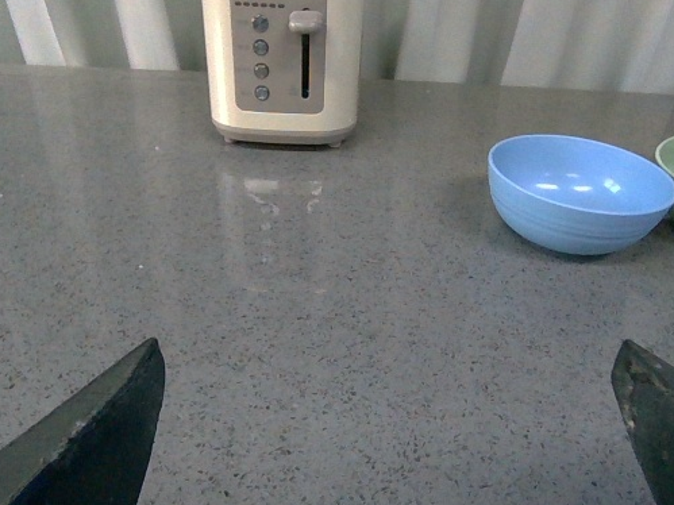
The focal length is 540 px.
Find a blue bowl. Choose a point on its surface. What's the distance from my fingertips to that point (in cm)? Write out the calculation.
Where the fingertips would meet: pixel (380, 359), depth ≈ 10.2 cm
Blue bowl: pixel (569, 177), depth ≈ 45.6 cm
Forward = object depth - fingertip depth = 45.6 - 10.2 = 35.4 cm
Right of the fingertips ≈ 19.2 cm
Down from the fingertips ≈ -7.9 cm
Distance = sqrt(forward^2 + right^2 + down^2) = sqrt(35.4^2 + 19.2^2 + (-7.9)^2) = 41.0 cm
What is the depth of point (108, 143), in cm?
56.1
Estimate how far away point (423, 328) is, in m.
0.327
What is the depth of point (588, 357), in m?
0.311
